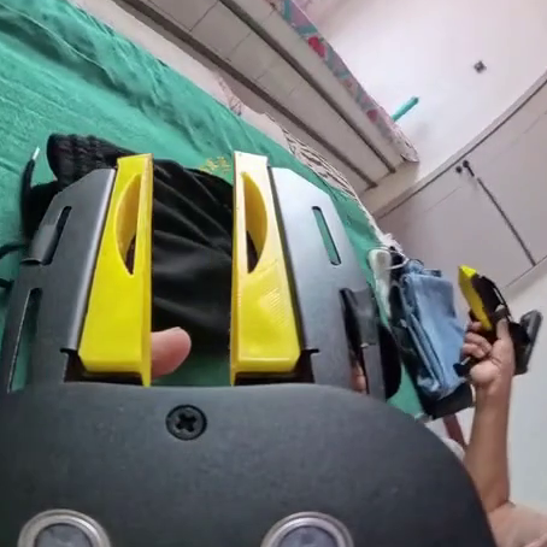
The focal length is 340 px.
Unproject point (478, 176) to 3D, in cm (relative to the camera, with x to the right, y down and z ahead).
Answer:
(226.1, -86.0, 330.1)

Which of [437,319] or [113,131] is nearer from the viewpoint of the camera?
[113,131]

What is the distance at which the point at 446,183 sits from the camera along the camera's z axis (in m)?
3.530

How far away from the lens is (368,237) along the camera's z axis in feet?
5.309

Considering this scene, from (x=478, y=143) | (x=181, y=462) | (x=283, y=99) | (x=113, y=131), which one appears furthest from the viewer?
(x=478, y=143)

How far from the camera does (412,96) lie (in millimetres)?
3514

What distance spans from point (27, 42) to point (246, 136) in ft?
2.318

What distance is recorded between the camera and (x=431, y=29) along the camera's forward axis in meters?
3.350

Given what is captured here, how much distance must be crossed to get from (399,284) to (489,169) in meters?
2.852

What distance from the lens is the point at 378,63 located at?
3776 millimetres

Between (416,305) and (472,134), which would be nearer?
(416,305)

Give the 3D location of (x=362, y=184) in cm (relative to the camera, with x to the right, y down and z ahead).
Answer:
(108.0, -99.6, 394.7)

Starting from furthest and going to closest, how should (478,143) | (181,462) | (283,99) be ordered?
(478,143)
(283,99)
(181,462)

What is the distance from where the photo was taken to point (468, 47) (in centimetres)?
316.1

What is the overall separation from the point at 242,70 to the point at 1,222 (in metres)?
2.018

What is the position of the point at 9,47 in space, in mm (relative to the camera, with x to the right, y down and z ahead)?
(-456, -368, 370)

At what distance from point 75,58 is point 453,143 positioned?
3.941m

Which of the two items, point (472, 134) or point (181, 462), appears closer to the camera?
point (181, 462)

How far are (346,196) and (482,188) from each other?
2523mm

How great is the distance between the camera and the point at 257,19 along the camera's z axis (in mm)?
1561

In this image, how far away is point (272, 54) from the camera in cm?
184.1

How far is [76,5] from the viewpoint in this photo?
55.8 centimetres

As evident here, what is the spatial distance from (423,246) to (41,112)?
389.9 cm
